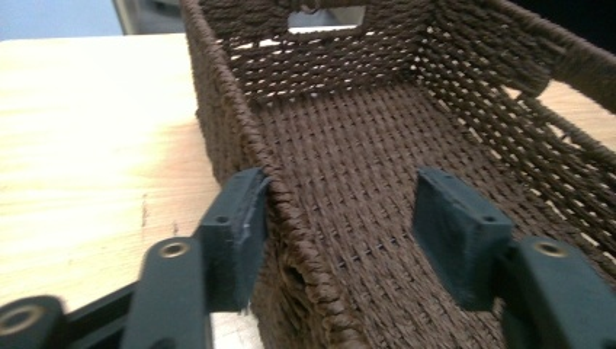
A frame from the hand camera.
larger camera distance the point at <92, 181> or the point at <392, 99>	point at <392, 99>
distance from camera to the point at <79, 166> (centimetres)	25
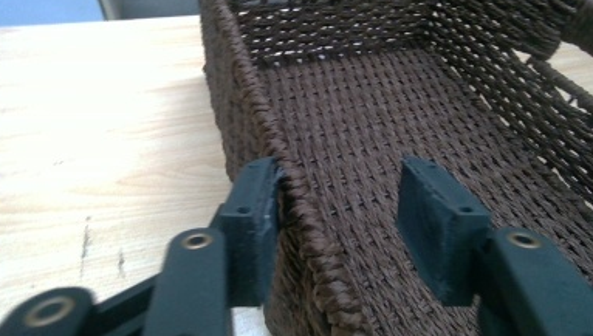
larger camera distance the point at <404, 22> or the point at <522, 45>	point at <404, 22>
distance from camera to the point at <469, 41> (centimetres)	32
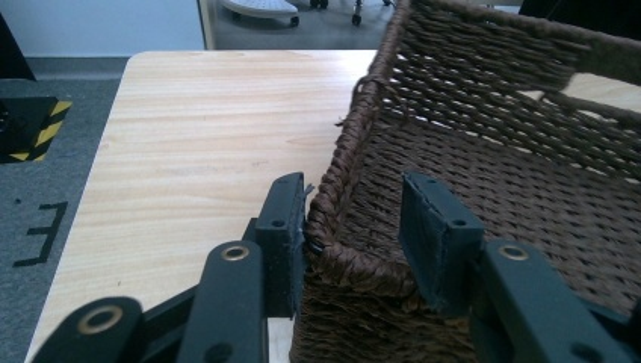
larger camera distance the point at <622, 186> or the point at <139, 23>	point at <139, 23>
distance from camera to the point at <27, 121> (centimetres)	113
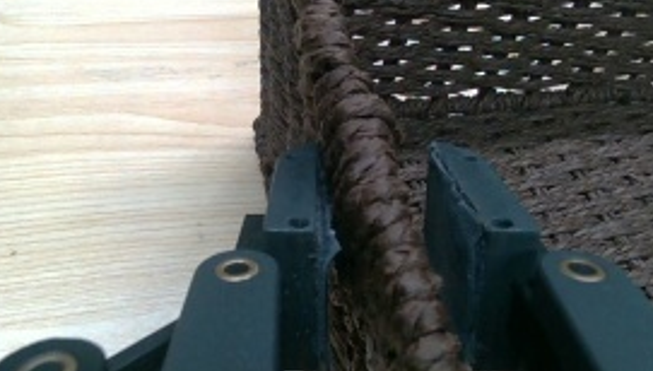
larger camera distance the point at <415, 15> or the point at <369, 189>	point at <415, 15>
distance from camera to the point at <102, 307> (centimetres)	19
